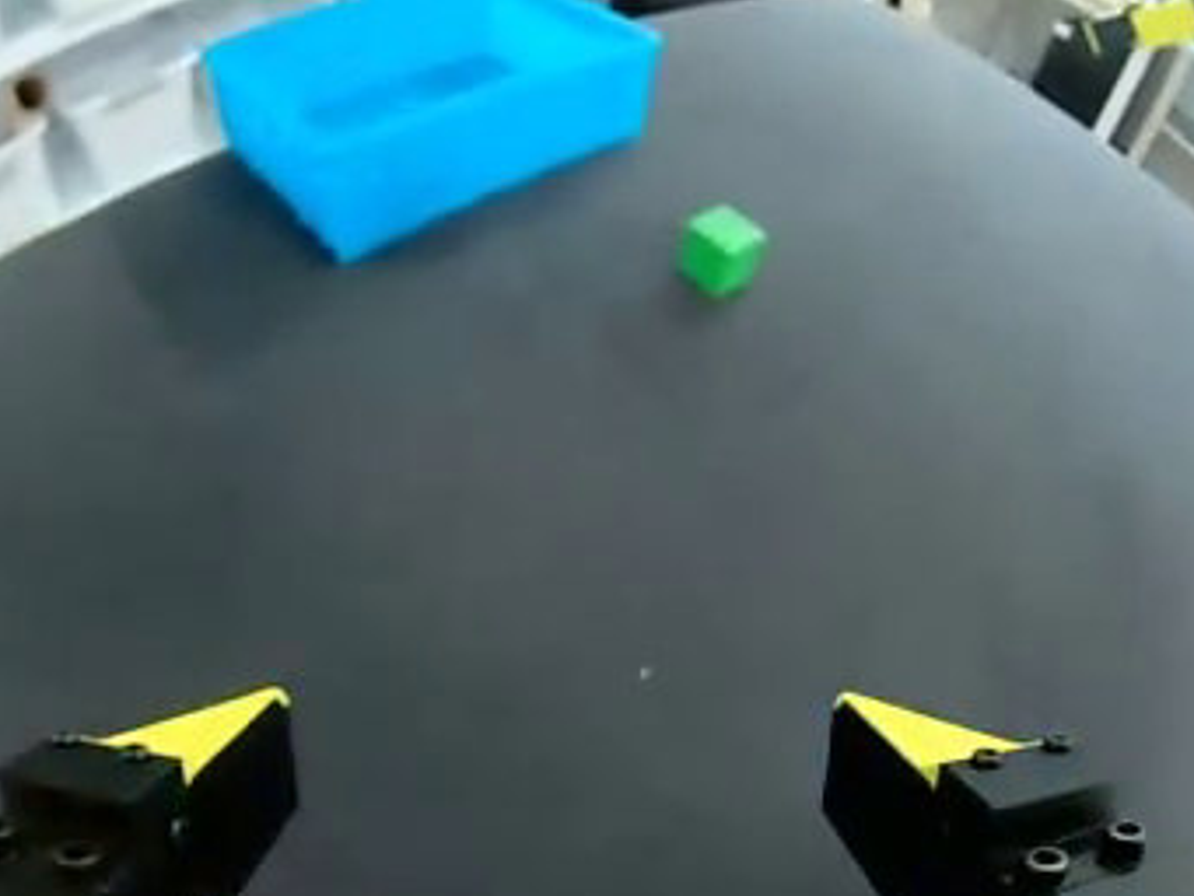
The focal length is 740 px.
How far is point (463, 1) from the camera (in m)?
0.459
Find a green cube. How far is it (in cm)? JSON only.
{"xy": [719, 257], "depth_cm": 34.9}
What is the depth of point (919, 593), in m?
0.275
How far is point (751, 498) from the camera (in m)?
0.296
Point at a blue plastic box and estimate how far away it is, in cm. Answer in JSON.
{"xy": [383, 152], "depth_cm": 32.2}
